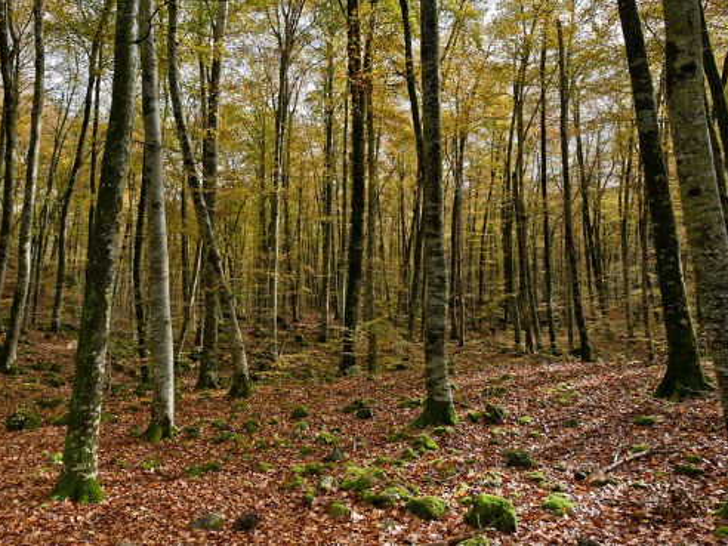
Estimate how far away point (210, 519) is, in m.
5.035
